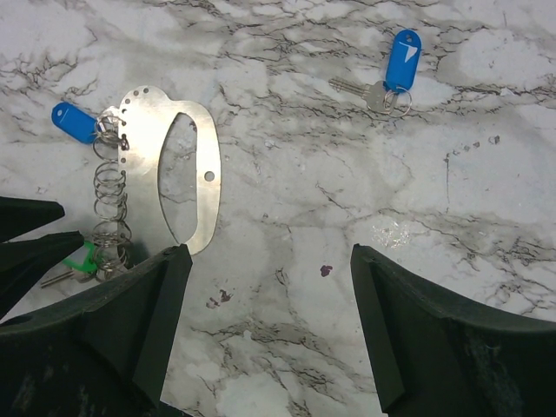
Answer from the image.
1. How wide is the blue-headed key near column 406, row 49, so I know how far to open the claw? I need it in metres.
0.022 metres
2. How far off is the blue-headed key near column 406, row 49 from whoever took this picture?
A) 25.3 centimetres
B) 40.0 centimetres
A)
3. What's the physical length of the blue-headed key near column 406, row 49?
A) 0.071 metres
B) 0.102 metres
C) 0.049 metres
C)
